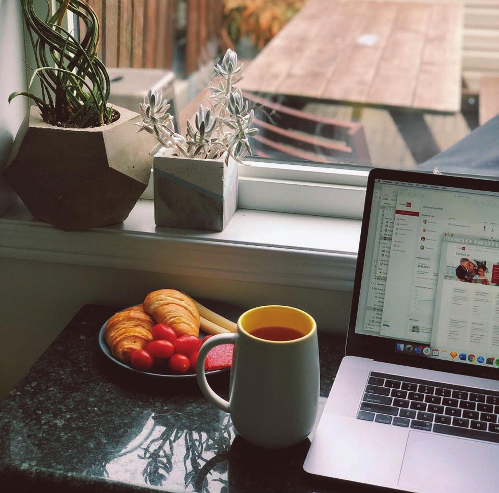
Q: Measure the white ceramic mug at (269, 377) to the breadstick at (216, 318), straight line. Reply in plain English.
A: The breadstick at (216, 318) lies at a distance from the white ceramic mug at (269, 377) of about 0.237 m.
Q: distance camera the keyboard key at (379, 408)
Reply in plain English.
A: The camera is separated from the keyboard key at (379, 408) by 0.958 m.
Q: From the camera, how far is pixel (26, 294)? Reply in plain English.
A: Measured from the camera, pixel (26, 294) is 1.216 m away.
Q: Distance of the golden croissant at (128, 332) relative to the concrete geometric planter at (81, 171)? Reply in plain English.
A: A straight line from the concrete geometric planter at (81, 171) to the golden croissant at (128, 332) would be 0.198 m long.
